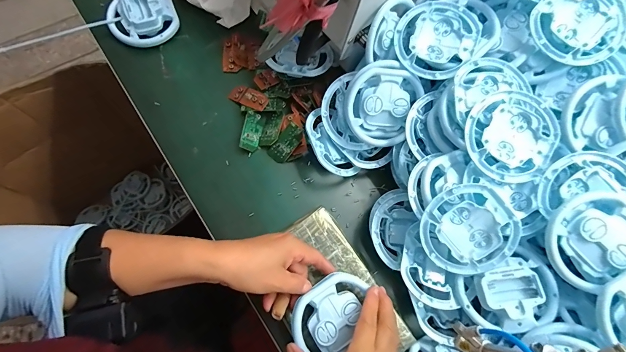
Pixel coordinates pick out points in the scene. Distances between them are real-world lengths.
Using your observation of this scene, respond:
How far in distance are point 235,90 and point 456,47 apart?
0.311m

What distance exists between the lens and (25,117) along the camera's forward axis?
66.4 cm

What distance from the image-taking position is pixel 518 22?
0.393 meters

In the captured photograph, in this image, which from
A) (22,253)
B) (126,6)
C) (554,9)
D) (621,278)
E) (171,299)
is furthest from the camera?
(171,299)

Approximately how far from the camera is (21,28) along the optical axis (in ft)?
3.953

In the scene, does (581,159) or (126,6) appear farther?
(126,6)

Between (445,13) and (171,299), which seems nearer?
(445,13)

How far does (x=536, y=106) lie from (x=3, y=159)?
101.7 cm

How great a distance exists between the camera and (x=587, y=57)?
369 millimetres

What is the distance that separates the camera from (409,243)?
38.7 centimetres

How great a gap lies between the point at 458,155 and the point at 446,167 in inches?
0.93

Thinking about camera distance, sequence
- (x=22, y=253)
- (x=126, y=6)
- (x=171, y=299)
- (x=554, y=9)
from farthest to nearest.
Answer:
1. (x=171, y=299)
2. (x=126, y=6)
3. (x=554, y=9)
4. (x=22, y=253)

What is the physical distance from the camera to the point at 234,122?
460mm

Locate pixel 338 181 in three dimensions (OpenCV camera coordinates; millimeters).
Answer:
(38, 9, 467)

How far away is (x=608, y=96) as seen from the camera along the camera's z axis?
359mm

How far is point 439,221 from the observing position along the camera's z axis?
352 millimetres

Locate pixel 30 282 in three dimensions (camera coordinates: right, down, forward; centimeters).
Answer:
(-24.5, 9.2, 26.7)

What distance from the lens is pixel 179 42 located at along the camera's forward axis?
1.599ft

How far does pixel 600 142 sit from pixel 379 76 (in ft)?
0.852

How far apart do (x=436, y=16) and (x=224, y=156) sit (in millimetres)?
337

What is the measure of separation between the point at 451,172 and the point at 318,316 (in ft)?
0.749

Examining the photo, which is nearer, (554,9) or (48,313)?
(48,313)

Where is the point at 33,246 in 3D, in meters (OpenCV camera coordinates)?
(-0.249, 0.063, 0.274)
